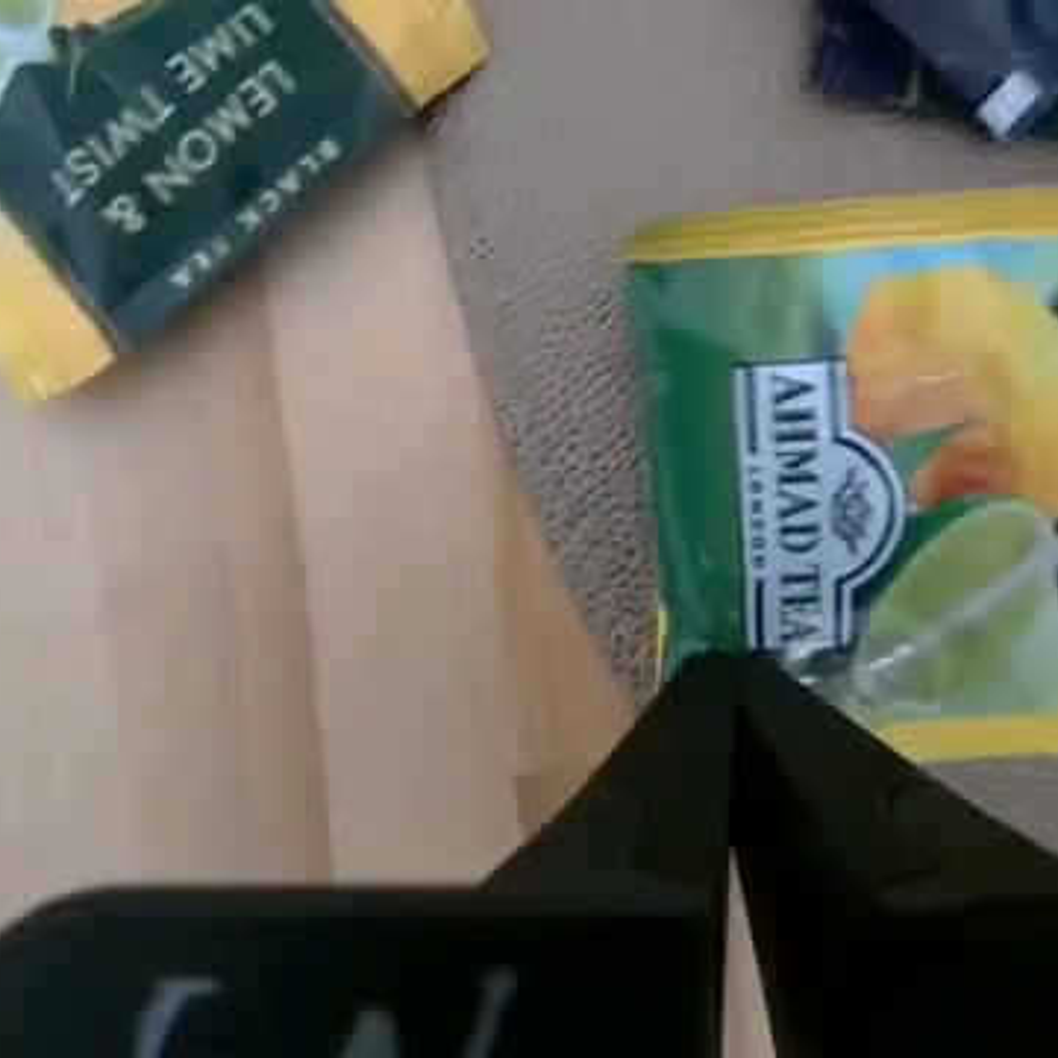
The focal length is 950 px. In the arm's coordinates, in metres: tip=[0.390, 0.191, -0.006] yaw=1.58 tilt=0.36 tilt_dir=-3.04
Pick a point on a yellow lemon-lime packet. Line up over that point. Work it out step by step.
Yellow lemon-lime packet: pixel (985, 486)
Going straight down, the gripper lands at: (729, 699)
Gap right in the image ≈ 0.026 m
Gap up in the image ≈ 0.024 m
Image right, in the arm's axes = (cos(yaw), sin(yaw)) = (cos(1.58), sin(1.58)) = (-0.009, 1.000)
Image up, in the arm's axes = (-sin(yaw), cos(yaw)) = (-1.000, -0.009)
Move = gap right × image right + gap up × image up = 0.026 × (-0.009, 1.000) + 0.024 × (-1.000, -0.009) = (-0.024, 0.026) m
Goal = tip + move = (0.390, 0.191) + (-0.024, 0.026) = (0.366, 0.217) m
Distance to move = √((-0.024)² + 0.026²) = 0.035 m
Lined up before the move (within 0.02 m)? 0.035 ≥ 0.02, so no
